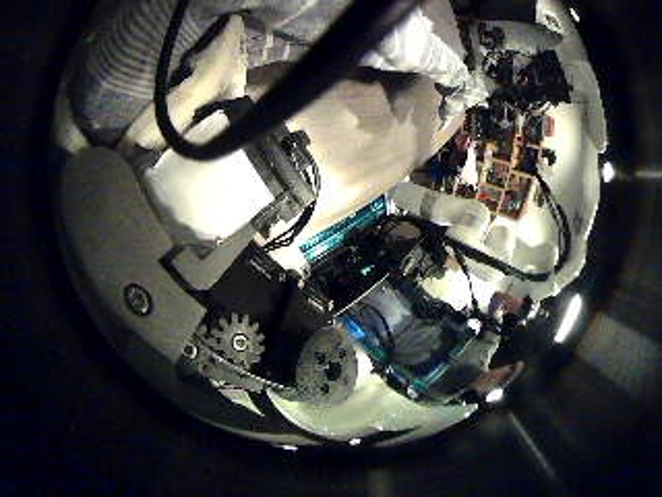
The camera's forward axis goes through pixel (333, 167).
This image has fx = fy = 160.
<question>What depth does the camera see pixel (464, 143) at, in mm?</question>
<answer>It's 1332 mm away.</answer>
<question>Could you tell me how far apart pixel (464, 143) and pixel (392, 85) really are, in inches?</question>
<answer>64 in</answer>
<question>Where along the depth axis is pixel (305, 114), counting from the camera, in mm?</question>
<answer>The depth is 219 mm.</answer>
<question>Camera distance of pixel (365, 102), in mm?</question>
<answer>It's roughly 271 mm from the lens.</answer>
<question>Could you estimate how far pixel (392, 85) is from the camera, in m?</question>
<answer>Close to 0.30 m.</answer>
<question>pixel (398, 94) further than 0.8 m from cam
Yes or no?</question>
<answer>no</answer>
